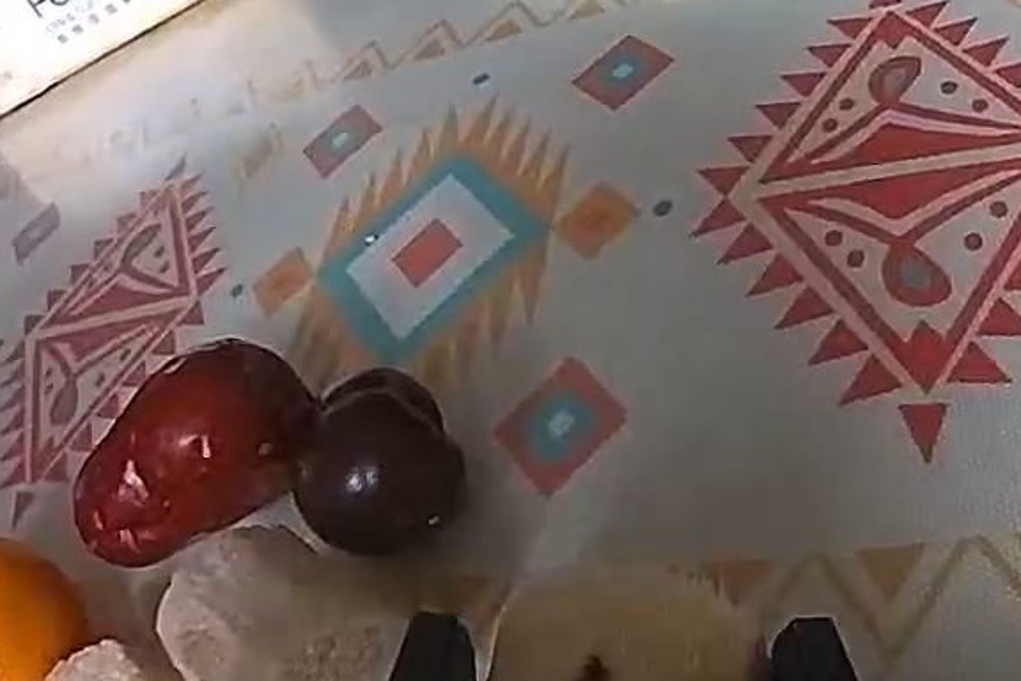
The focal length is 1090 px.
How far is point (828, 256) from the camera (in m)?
0.174
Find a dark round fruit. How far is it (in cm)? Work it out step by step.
Pixel: (376, 481)
Endpoints: (316, 426), (433, 532)
Size in the image = √((433 − 316)² + (532 − 426)²) = 158 px
Physical size ≈ 2.4 cm
Depth = focal length × physical size / size in the image = 1090 × 2.4 / 158 = 16.6 cm
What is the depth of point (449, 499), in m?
0.159
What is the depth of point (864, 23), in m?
0.208
